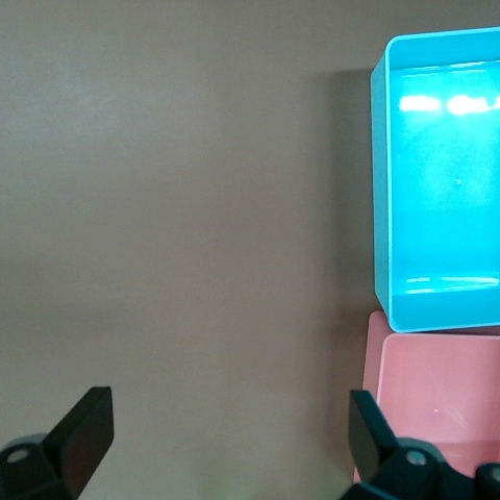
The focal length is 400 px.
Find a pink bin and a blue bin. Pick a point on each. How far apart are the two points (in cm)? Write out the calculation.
Pink bin: pixel (483, 393), depth ≈ 56.0 cm
Blue bin: pixel (481, 111), depth ≈ 48.3 cm
Offset in the image plane ≈ 37.0 cm
Depth offset = 56.0 − 48.3 = 7.7 cm
Total distance = √(offset in the image plane² + depth offset²) = √(37.0² + 7.7²) = 37.8 cm
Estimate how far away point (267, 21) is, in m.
0.440
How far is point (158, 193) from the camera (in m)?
0.480
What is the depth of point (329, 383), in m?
0.548
